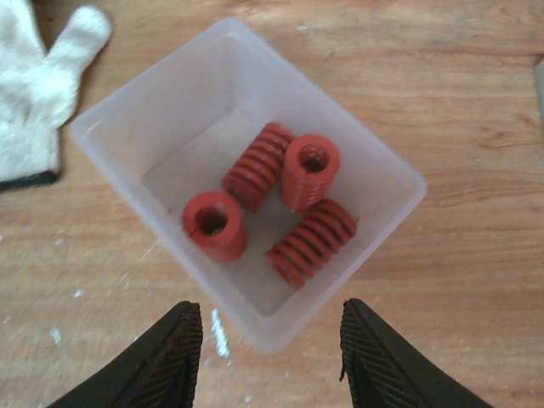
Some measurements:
What's the depth to pixel (421, 64)? Tell me briefly.
26.9 cm from the camera.
Depth estimate for pixel (296, 318), please. Tell me briefly.
It's 13.7 cm away.
How far does pixel (493, 19) lie from the point of view of this shot? Tell me briefly.
Somewhere near 28.7 cm.
Quick one: pixel (74, 287) or pixel (184, 224), which is farther out from the camera? Tell me briefly.
Pixel (74, 287) is the farther one.
